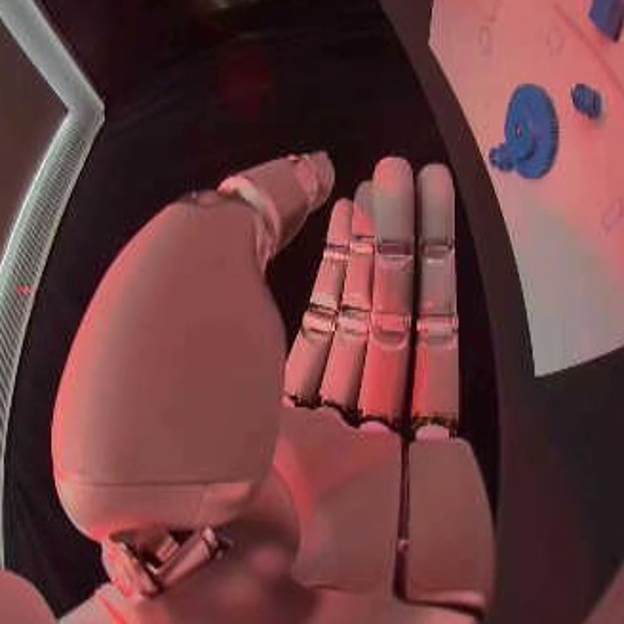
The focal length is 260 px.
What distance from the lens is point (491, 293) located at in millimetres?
286

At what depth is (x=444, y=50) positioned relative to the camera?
0.867 ft

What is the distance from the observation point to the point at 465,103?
0.258m

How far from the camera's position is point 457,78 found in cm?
25.6

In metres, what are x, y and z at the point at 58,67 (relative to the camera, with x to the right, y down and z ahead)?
(-1.655, -1.253, 0.797)

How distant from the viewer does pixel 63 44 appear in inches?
29.83

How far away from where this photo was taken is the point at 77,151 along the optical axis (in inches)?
42.48

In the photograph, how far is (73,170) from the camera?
1064 millimetres

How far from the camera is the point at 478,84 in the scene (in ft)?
0.698

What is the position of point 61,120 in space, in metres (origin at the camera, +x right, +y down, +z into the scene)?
(-1.691, -0.996, 0.980)

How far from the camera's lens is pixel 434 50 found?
0.958 ft
